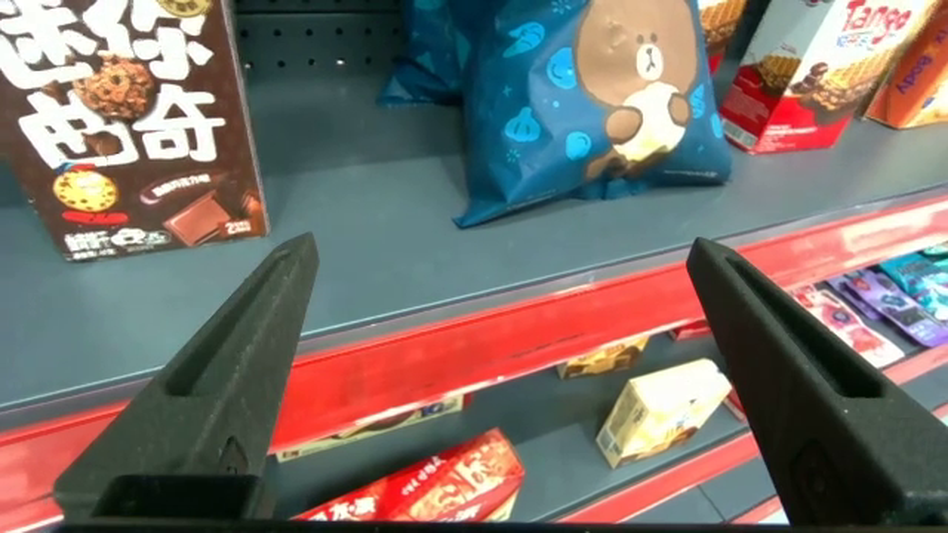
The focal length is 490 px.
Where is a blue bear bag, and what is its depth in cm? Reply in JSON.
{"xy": [594, 102], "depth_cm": 26.0}
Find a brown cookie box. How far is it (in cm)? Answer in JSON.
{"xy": [126, 120], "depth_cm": 19.3}
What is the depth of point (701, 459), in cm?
66.3
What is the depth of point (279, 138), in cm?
34.0
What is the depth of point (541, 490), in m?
0.601
